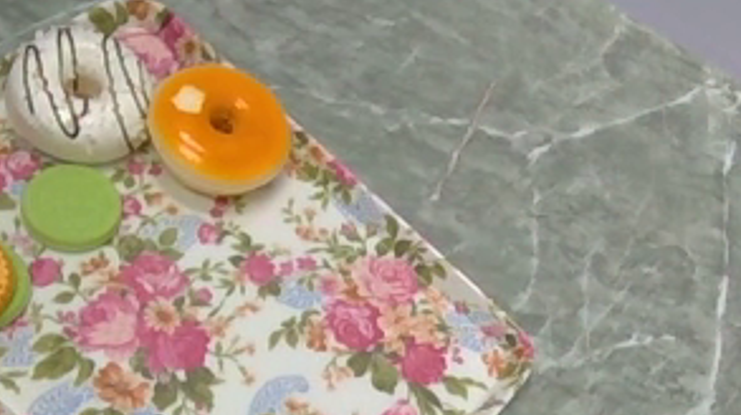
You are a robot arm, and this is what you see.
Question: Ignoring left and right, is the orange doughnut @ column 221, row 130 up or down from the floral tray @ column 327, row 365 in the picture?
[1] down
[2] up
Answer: [2] up

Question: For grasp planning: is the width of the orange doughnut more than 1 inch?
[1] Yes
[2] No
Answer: [1] Yes

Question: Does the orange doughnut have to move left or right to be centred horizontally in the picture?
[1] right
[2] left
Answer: [1] right

